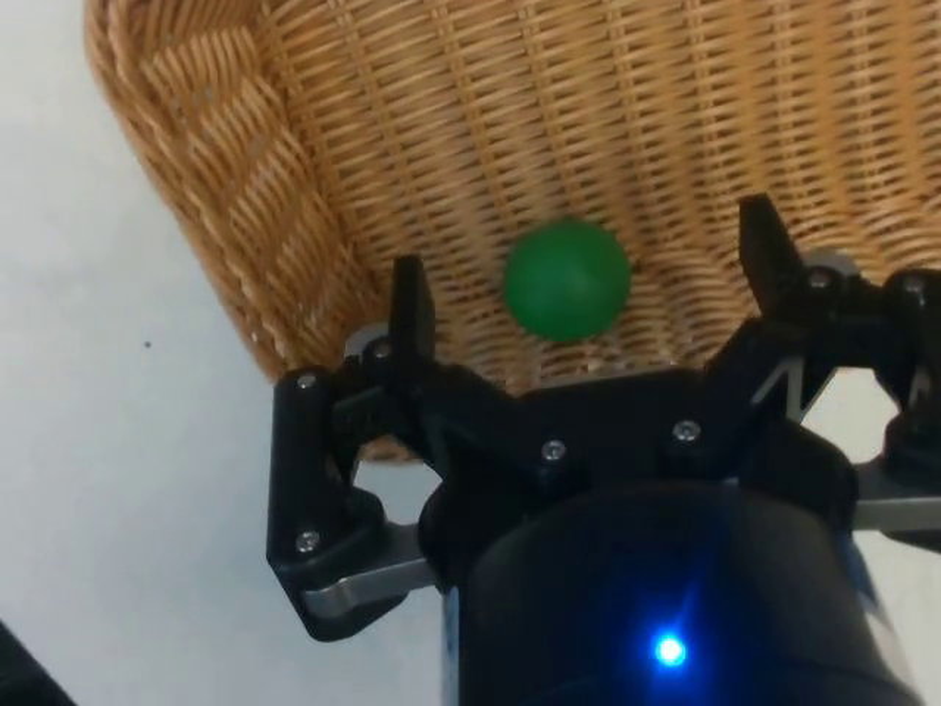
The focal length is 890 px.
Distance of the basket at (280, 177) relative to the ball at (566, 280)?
About 103 mm

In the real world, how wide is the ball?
About 44 mm

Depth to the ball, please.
About 303 mm

